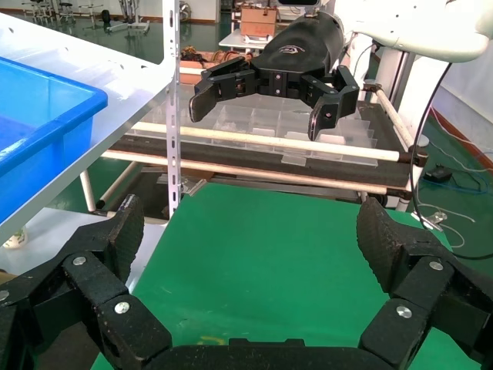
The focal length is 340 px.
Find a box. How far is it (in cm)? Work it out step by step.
Location: (256, 18)
Edges: (241, 21), (275, 22)
Apparent span = √((275 − 241)² + (22 − 21)²) = 34 px
Physical span ≈ 31.4 cm
Depth = focal length × physical span / apparent span = 340 × 31.4 / 34 = 314.0 cm
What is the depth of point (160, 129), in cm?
106.5
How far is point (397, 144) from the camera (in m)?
1.054
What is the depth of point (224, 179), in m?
1.086
